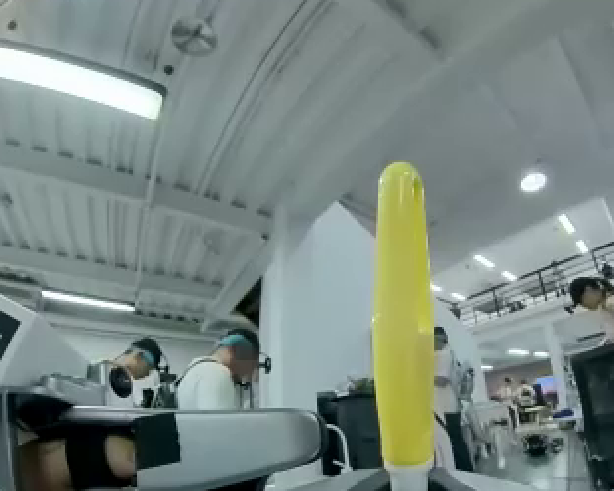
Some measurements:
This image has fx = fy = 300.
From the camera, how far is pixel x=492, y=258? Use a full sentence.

Pixel x=492, y=258 lies at roughly 22.3 ft from the camera.

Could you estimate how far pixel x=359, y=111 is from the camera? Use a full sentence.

Pixel x=359, y=111 sits 5.9 ft from the camera.

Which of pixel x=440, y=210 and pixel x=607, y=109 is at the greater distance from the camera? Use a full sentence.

For pixel x=440, y=210 versus pixel x=607, y=109, the deeper object is pixel x=440, y=210.

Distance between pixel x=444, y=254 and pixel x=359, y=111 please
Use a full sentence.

The direct distance between pixel x=444, y=254 and pixel x=359, y=111 works out to 21.8 ft.

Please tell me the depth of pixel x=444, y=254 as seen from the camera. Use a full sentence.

The estimated depth of pixel x=444, y=254 from the camera is 24.5 ft.

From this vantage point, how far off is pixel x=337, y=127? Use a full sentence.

The distance from the camera to pixel x=337, y=127 is 6.4 ft.

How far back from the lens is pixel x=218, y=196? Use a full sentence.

The photo places pixel x=218, y=196 at a depth of 8.6 ft.

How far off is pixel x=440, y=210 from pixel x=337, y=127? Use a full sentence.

Going straight from pixel x=337, y=127 to pixel x=440, y=210 covers 17.9 ft.

